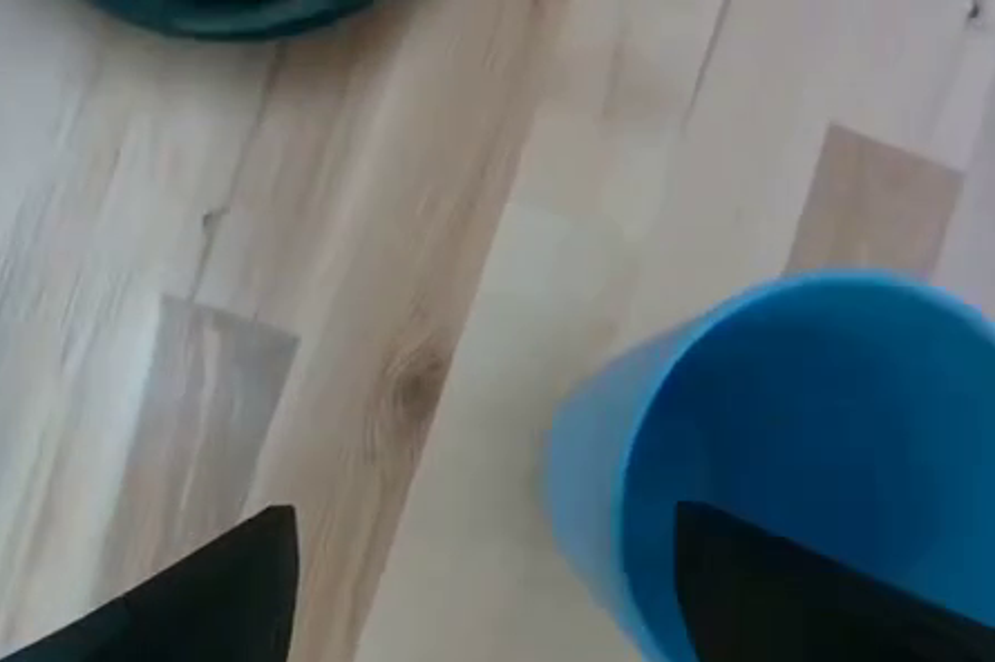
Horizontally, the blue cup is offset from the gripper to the right.
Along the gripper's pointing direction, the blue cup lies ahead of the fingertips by 52mm.
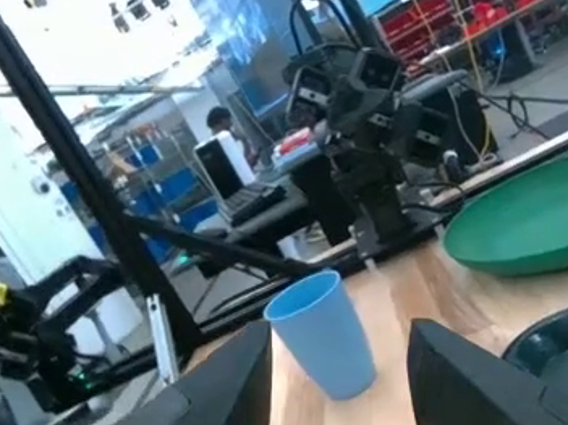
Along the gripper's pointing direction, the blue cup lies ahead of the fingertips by 315mm.
